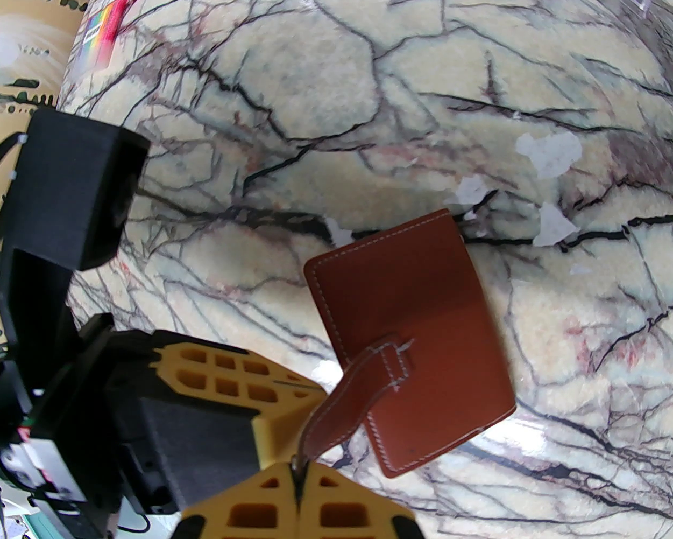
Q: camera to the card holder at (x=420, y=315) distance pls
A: 15.2 cm
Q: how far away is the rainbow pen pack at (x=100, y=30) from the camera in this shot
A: 27.8 cm
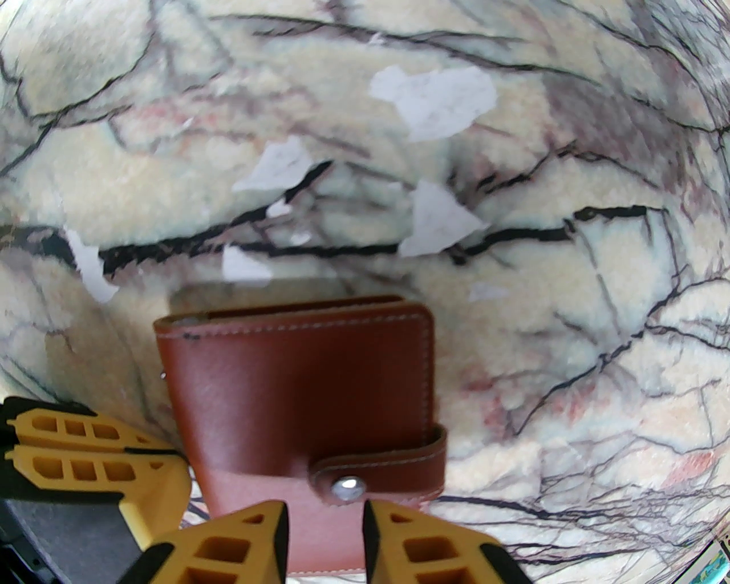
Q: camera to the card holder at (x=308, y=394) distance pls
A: 9.8 cm
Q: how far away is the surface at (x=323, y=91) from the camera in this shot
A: 9.5 cm
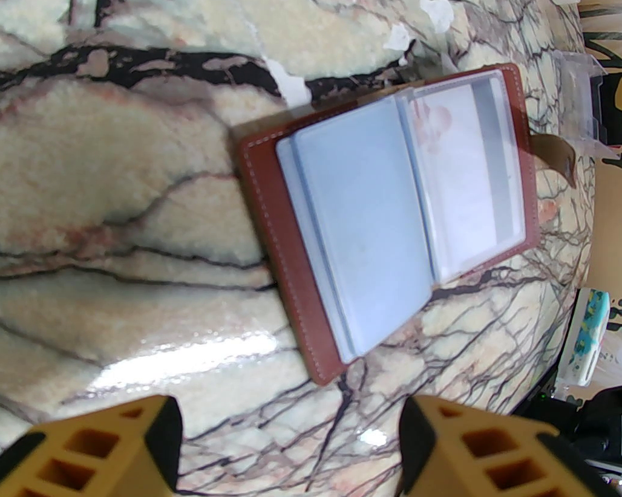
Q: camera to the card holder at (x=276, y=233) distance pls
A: 13.4 cm
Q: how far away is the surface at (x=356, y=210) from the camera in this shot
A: 15.0 cm
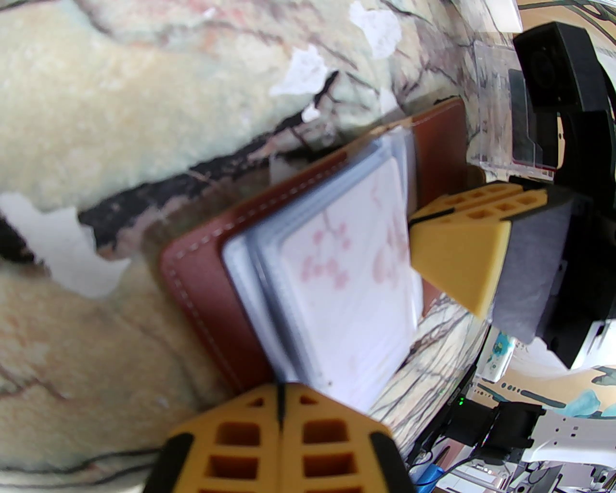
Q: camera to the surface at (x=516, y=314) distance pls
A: 9.1 cm
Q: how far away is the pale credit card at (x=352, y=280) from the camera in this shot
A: 8.5 cm
